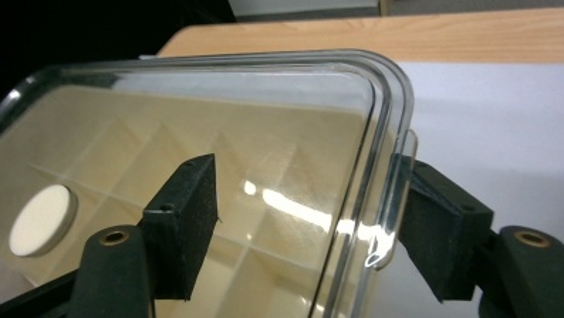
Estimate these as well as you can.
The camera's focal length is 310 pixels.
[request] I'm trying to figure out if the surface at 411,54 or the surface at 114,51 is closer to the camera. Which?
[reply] surface at 411,54
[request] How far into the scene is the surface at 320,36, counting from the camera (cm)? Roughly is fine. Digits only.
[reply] 35
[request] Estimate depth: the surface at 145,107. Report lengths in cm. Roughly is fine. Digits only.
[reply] 22
